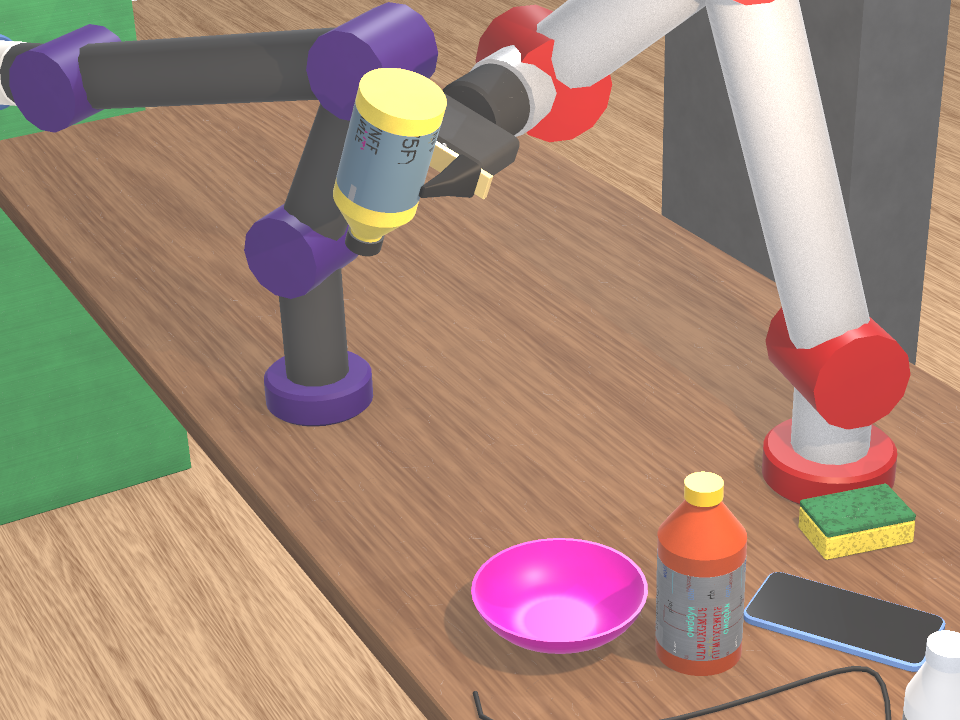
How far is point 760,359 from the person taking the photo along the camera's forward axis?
6.083 ft

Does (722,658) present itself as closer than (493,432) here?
Yes

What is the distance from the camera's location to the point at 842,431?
158.4 cm

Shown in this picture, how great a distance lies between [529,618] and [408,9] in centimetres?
55.7

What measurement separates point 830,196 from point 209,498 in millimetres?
1816

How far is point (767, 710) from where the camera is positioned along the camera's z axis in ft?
4.457

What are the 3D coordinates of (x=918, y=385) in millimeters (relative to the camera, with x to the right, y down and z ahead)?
(446, 26, 1795)

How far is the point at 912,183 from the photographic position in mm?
2672

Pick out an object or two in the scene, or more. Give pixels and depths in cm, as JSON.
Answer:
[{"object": "bottle", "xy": [700, 581], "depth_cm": 135.4}, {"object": "phone", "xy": [843, 620], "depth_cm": 144.2}]

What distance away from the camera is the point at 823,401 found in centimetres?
154.3

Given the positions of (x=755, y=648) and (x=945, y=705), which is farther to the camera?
(x=755, y=648)

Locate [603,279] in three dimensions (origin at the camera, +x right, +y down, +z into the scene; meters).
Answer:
(0.142, -0.093, 2.035)

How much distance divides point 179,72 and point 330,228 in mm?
202

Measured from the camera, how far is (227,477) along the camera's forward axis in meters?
1.728

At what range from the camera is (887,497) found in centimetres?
156.1

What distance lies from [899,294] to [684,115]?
0.477 metres

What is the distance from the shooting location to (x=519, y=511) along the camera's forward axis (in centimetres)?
161.4

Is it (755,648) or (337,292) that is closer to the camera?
(755,648)
